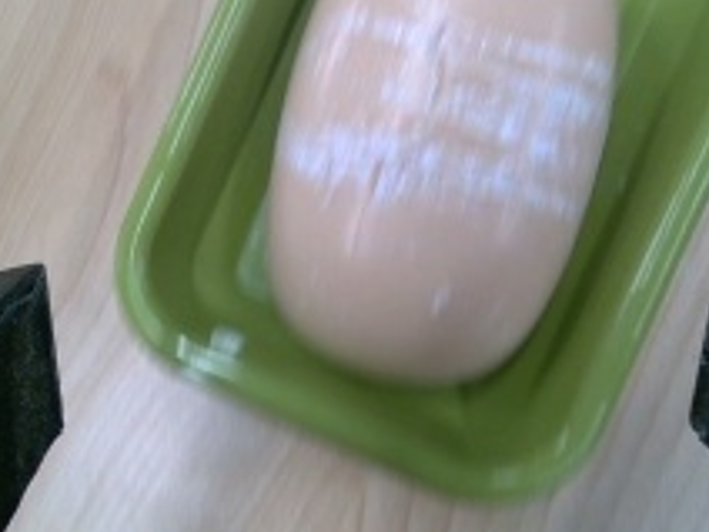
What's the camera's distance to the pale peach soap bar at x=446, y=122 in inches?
4.8 inches
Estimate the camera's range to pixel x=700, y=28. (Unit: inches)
5.3 inches
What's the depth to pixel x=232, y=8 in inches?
5.1 inches
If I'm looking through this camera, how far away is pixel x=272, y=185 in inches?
5.1 inches
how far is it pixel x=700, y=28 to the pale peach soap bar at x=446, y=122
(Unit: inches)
2.0 inches
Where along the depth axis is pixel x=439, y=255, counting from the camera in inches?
4.8 inches
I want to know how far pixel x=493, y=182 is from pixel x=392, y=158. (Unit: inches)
0.7 inches
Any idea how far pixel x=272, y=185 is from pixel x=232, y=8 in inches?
1.3 inches
